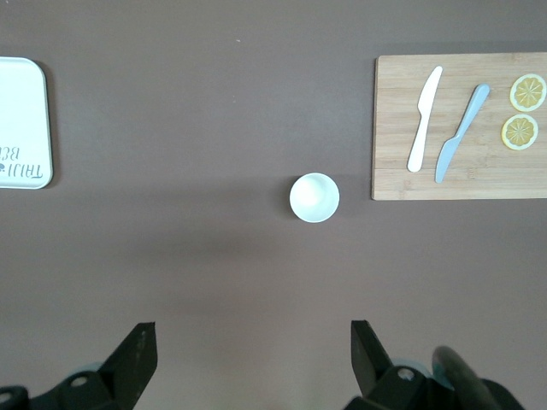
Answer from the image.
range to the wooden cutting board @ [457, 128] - 554 mm
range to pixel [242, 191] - 589 mm
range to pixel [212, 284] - 618 mm
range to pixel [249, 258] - 609 mm
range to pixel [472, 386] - 95 mm
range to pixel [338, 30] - 542 mm
